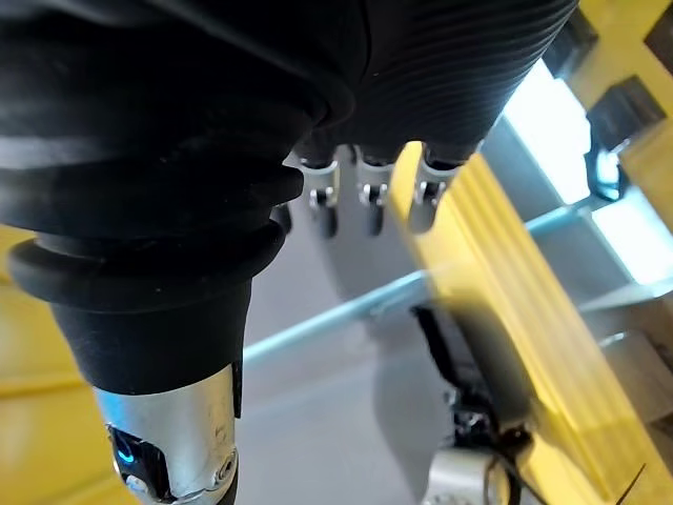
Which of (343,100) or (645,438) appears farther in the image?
(645,438)

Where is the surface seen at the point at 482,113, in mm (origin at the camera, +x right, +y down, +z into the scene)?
(40, -40, 83)

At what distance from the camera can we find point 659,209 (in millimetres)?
632

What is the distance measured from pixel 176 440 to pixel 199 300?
0.045m

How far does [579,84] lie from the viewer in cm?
67.3

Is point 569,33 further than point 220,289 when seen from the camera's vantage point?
Yes

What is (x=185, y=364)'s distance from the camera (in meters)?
0.073

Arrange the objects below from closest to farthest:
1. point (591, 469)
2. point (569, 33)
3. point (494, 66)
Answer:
1. point (494, 66)
2. point (591, 469)
3. point (569, 33)

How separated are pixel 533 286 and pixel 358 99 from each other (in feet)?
1.057

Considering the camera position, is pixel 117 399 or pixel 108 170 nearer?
pixel 108 170

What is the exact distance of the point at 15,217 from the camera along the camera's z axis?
0.048m

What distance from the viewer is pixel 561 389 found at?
0.298 meters

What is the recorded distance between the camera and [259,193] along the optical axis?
0.060 m

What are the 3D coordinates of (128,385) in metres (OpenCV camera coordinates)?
(-0.044, 0.026, 0.070)

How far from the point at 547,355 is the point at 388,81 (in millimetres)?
329

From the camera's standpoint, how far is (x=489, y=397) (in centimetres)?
31.5

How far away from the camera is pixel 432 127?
0.088 metres

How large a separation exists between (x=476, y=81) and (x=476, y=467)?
320mm

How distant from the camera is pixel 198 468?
0.087 m

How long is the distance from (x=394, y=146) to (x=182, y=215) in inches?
2.79

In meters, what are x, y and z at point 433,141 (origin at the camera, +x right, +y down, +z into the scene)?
(0.031, -0.038, 0.096)

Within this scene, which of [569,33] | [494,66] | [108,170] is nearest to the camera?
[108,170]
